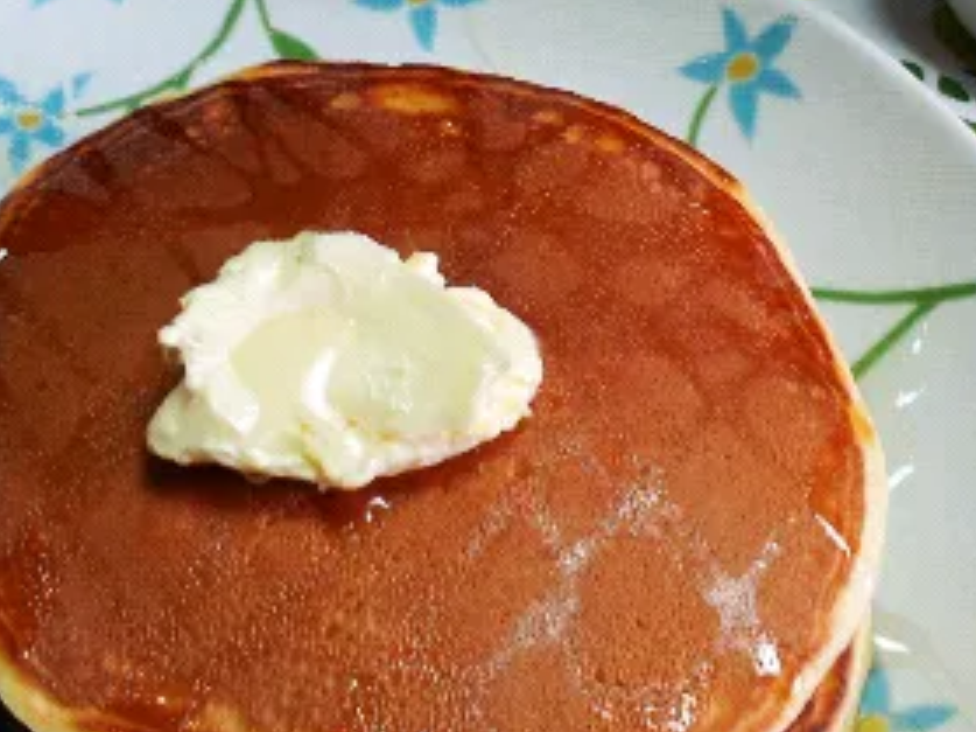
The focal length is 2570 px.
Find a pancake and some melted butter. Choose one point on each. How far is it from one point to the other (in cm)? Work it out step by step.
Pancake: pixel (435, 576), depth: about 32.7 cm
Melted butter: pixel (341, 366), depth: about 33.6 cm
Gap across the image: about 2.9 cm
Depth gap = 33.6 - 32.7 = 0.9 cm
Straight-line distance = sqrt(gap across the image^2 + depth gap^2) = sqrt(2.9^2 + 0.9^2) = 3.0 cm
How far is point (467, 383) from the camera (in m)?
0.34
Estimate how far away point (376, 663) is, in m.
0.32
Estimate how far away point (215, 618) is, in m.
0.32
